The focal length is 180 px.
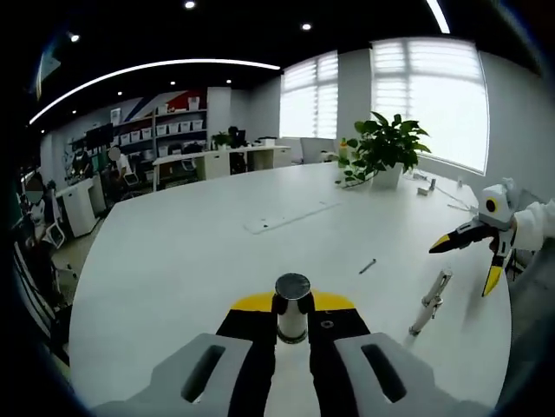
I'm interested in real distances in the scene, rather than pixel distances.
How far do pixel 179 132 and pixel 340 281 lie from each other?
5.728 metres

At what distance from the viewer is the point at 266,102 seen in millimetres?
4569

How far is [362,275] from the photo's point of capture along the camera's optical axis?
0.271m

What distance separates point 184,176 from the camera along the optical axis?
410.6 cm

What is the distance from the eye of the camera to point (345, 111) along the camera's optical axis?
2.649 meters

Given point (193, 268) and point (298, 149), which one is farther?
point (298, 149)

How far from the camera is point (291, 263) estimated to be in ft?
1.000

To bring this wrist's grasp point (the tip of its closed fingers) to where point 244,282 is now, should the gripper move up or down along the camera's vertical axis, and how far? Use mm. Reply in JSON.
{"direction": "down", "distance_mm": 52}

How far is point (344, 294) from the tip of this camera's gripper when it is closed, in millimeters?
159

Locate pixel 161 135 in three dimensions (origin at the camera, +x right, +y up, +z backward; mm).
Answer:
(-3690, 2195, -4020)

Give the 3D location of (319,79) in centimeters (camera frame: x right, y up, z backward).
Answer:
(62.9, 266.9, -298.1)

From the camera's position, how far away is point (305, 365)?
0.462ft

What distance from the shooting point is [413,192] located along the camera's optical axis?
74.7 centimetres

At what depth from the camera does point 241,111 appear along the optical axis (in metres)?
5.255

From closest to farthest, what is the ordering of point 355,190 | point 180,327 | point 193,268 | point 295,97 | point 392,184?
point 180,327, point 193,268, point 355,190, point 392,184, point 295,97

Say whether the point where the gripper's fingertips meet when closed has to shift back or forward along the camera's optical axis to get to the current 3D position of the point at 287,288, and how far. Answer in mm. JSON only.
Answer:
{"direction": "back", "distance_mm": 21}

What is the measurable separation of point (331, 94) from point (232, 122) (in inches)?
140.03

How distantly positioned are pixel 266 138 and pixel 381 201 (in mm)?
3777

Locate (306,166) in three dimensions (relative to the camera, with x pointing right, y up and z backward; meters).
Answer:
(0.124, 0.306, -1.231)

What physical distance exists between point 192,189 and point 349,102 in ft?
9.434

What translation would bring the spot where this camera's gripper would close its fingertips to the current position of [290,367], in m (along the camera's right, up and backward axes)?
(-0.002, -0.106, -0.023)

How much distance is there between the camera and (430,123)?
162.9 centimetres

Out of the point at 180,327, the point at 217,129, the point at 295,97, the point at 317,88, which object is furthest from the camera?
the point at 217,129

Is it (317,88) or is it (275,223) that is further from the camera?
(317,88)

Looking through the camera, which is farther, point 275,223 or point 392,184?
point 392,184

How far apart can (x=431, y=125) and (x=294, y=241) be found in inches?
99.13

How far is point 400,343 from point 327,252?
0.216 m
